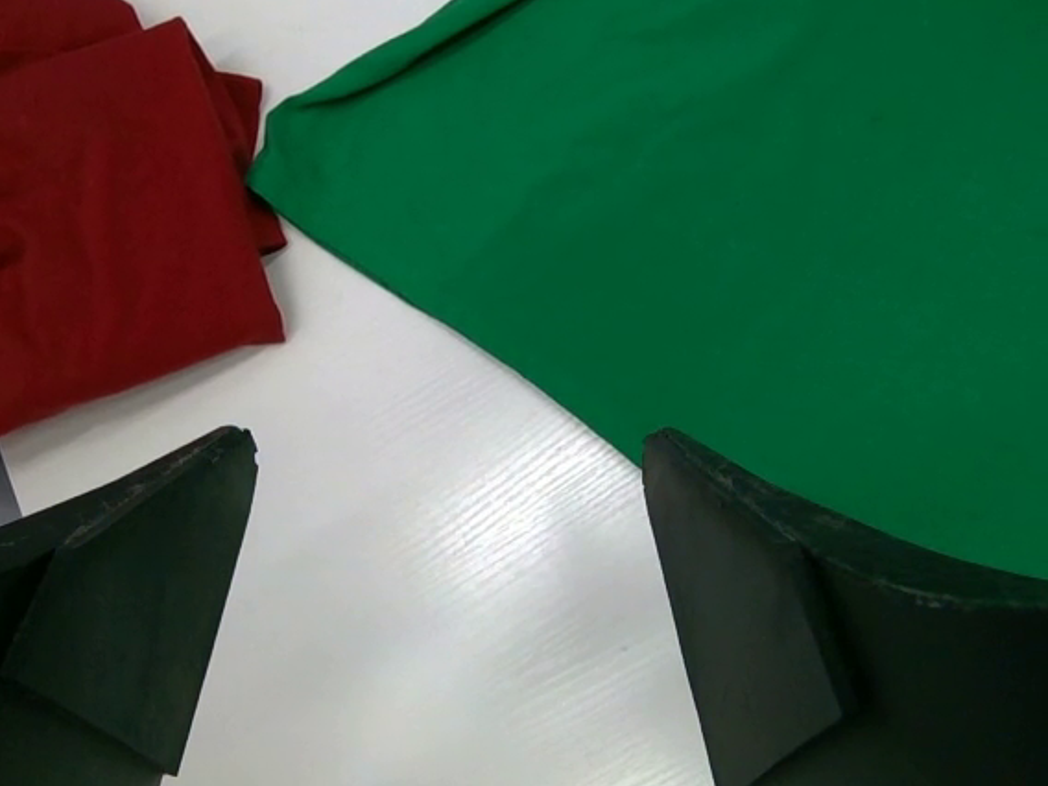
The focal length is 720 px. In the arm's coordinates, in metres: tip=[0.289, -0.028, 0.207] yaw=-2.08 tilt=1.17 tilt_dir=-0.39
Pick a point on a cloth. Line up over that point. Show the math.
Cloth: at (69, 227)
Where the gripper would land: (581, 499)
Error right in the picture ~ -0.245 m
Error up in the picture ~ 0.140 m
Picture right, in the arm's axes = (cos(yaw), sin(yaw)) = (cos(-2.08), sin(-2.08)) = (-0.487, -0.873)
Picture up, in the arm's axes = (-sin(yaw), cos(yaw)) = (0.873, -0.487)
Move = error right * picture right + error up * picture up = -0.245 * (-0.487, -0.873) + 0.140 * (0.873, -0.487) = (0.242, 0.146) m
New position = tip + move = (0.289, -0.028) + (0.242, 0.146) = (0.531, 0.118) m
Length of the move = sqrt(0.242**2 + 0.146**2) = 0.283 m
Lined up already (within 0.02 m)? 0.283 >= 0.02, so no
